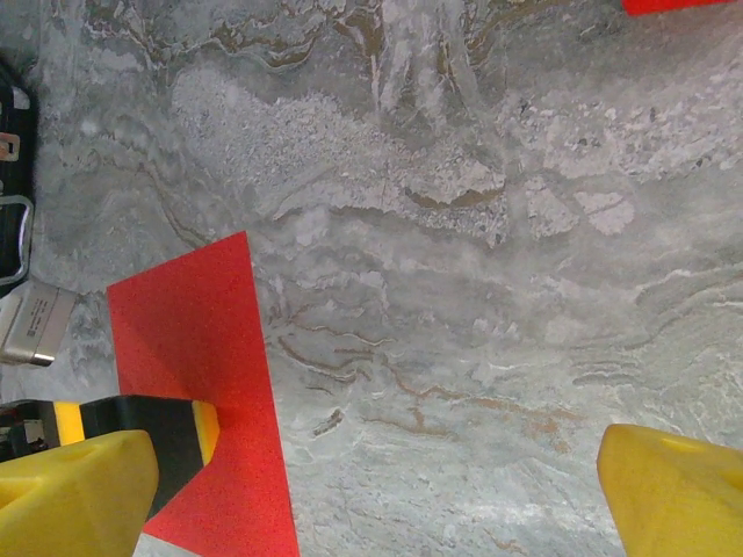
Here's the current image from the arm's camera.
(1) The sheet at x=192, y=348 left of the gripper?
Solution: yes
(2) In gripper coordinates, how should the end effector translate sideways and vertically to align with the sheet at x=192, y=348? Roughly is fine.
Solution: left by 12 centimetres, down by 9 centimetres
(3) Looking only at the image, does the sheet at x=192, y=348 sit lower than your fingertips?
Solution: no
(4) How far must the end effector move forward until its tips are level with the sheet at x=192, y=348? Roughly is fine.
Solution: approximately 17 centimetres
